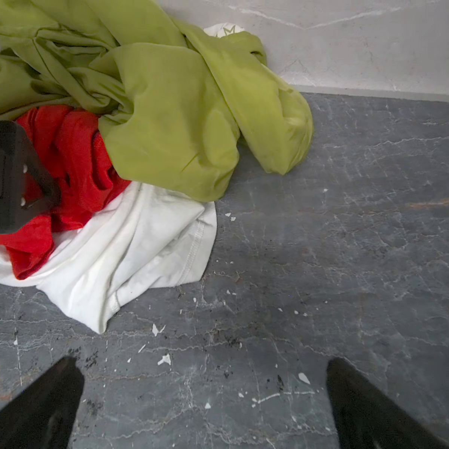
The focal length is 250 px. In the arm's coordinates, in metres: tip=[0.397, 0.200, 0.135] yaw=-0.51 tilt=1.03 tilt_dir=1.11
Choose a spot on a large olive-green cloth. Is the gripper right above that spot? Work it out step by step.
Large olive-green cloth: pixel (185, 89)
Spot straight below the gripper: (213, 379)
Error right in the picture ~ -0.013 m
Error up in the picture ~ 0.198 m
Picture right, in the arm's axes = (cos(yaw), sin(yaw)) = (cos(-0.51), sin(-0.51)) = (0.873, -0.488)
Picture up, in the arm's axes = (-sin(yaw), cos(yaw)) = (0.488, 0.873)
Move = error right * picture right + error up * picture up = -0.013 * (0.873, -0.488) + 0.198 * (0.488, 0.873) = (0.085, 0.179) m
Goal = tip + move = (0.397, 0.200) + (0.085, 0.179) = (0.482, 0.379) m
Distance to move = sqrt(0.085**2 + 0.179**2) = 0.198 m
Lined up (within 0.02 m)? 0.198 >= 0.02, so no
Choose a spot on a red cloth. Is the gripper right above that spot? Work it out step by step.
Red cloth: pixel (62, 130)
Spot straight below the gripper: (213, 379)
Error right in the picture ~ -0.131 m
Error up in the picture ~ 0.188 m
Picture right, in the arm's axes = (cos(yaw), sin(yaw)) = (cos(-0.51), sin(-0.51)) = (0.873, -0.488)
Picture up, in the arm's axes = (-sin(yaw), cos(yaw)) = (0.488, 0.873)
Move = error right * picture right + error up * picture up = -0.131 * (0.873, -0.488) + 0.188 * (0.488, 0.873) = (-0.023, 0.228) m
Goal = tip + move = (0.397, 0.200) + (-0.023, 0.228) = (0.374, 0.428) m
Distance to move = sqrt((-0.023)**2 + 0.228**2) = 0.229 m
Lined up (within 0.02 m)? 0.229 >= 0.02, so no
